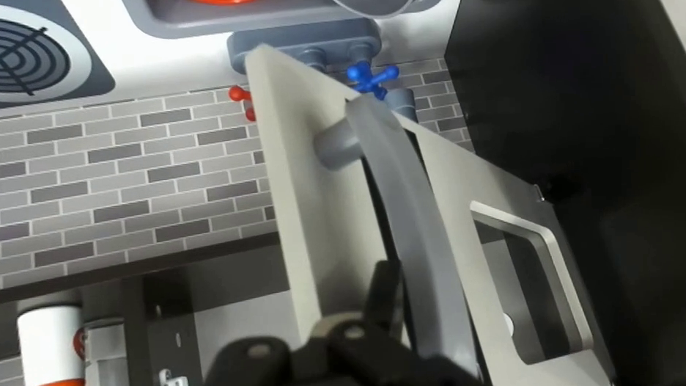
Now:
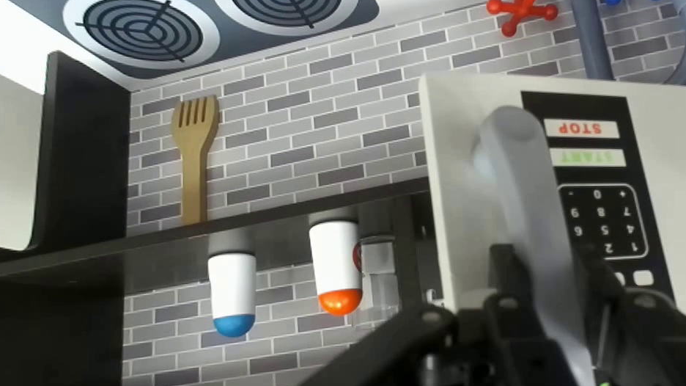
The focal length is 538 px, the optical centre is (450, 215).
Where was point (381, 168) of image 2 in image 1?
[115, 245]
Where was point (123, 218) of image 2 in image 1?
out of view
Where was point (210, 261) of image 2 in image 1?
out of view
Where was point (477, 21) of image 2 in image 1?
[223, 103]
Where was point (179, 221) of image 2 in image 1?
out of view
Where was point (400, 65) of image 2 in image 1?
[140, 140]
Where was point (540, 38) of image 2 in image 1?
hidden
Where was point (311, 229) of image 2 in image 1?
[21, 317]
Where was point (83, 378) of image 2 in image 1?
out of view
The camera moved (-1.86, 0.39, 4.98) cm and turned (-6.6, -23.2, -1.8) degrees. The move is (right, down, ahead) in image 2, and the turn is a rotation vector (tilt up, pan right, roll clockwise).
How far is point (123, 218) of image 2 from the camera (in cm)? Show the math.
In image 1: out of view, so can't triangulate
Estimated depth ≈ 50.0 cm
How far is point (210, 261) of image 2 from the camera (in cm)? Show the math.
In image 1: out of view, so can't triangulate
Estimated depth ≈ 40.5 cm
